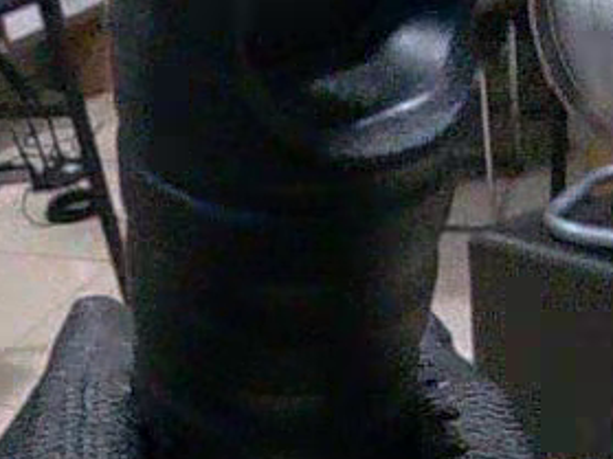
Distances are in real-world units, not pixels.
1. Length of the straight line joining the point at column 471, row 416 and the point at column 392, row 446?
~0.8 cm
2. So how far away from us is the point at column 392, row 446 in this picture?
~7.3 cm
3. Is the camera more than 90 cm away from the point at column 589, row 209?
yep
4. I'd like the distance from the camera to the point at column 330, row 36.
~6.1 cm
